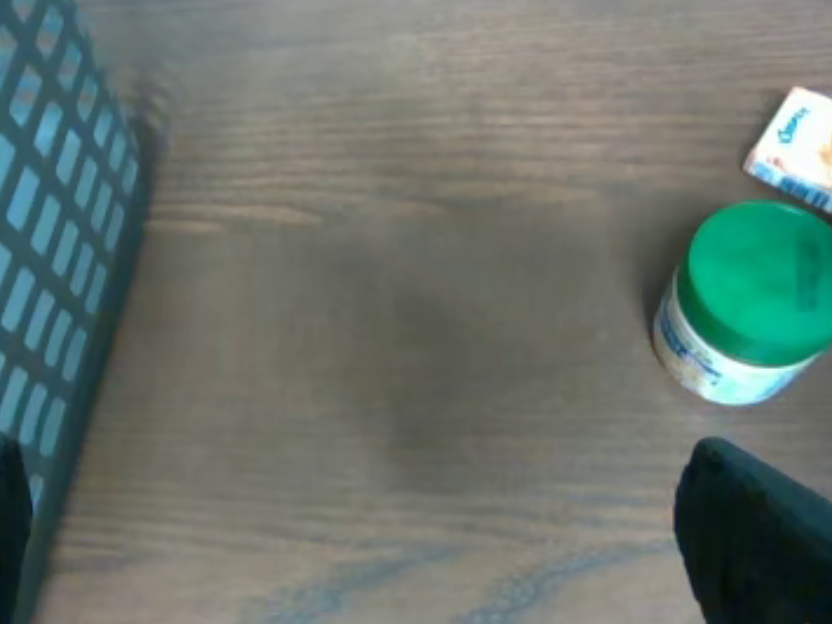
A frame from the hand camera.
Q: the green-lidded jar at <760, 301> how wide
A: 6.6 centimeters.
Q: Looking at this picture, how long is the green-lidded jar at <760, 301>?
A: 9.5 centimeters.
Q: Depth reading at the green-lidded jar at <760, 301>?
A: 30.5 centimeters.
